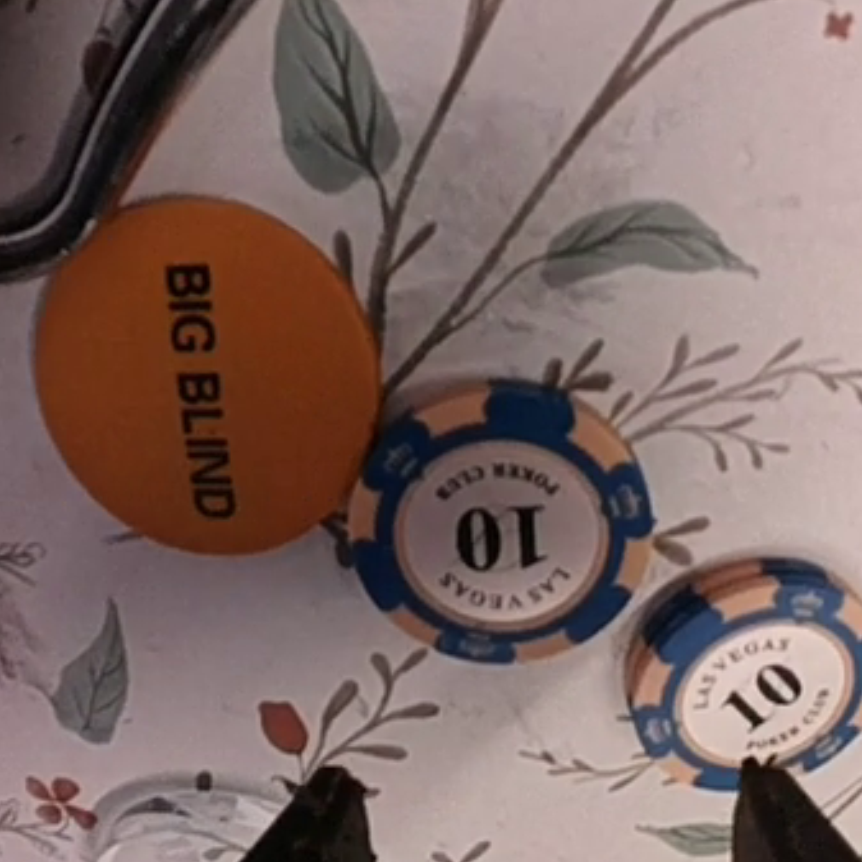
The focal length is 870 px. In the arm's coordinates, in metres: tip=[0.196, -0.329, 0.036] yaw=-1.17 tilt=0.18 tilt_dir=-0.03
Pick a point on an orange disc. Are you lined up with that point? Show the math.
Orange disc: at (208, 359)
Spot straight below the gripper: (537, 655)
Offset right in the image ≈ -0.042 m
Offset up in the image ≈ 0.048 m
Image right, in the arm's axes = (cos(yaw), sin(yaw)) = (cos(-1.17), sin(-1.17)) = (0.390, -0.921)
Image up, in the arm's axes = (-sin(yaw), cos(yaw)) = (0.921, 0.390)
Move = offset right × image right + offset up × image up = -0.042 × (0.390, -0.921) + 0.048 × (0.921, 0.390) = (0.028, 0.057) m
New position = tip + move = (0.196, -0.329) + (0.028, 0.057) = (0.224, -0.272) m
Distance to move = √(0.028² + 0.057²) = 0.064 m
Lined up (within 0.02 m)? 0.064 ≥ 0.02, so no
